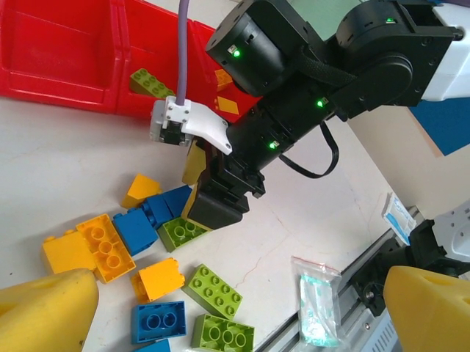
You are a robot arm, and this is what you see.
If paint floods the photo upward from the bottom, does the blue brick @ x=156, y=320 stay clear of it longer than the lime green lego @ x=178, y=231?
a) no
b) yes

a)

Trimming the image from the top edge downward, which of the lime green lego @ x=178, y=231 or the blue brick @ x=156, y=320 stays visible longer?
a) the blue brick
b) the lime green lego

a)

To approach the blue brick @ x=156, y=320 from its side facing toward the gripper, should you come in from the left or right, in the camera's view?
a) left
b) right

b)

